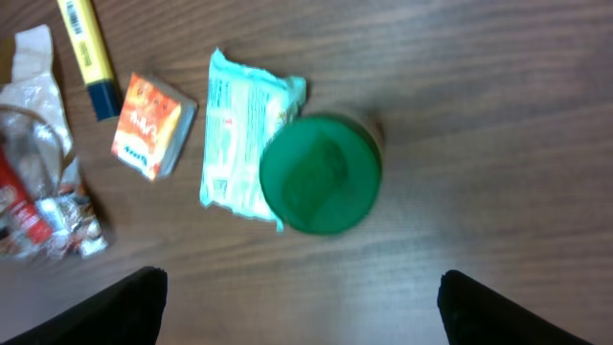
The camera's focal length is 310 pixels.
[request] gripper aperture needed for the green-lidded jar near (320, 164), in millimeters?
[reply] approximately 65 millimeters
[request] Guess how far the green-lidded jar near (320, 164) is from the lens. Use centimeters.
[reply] approximately 16.2 centimeters
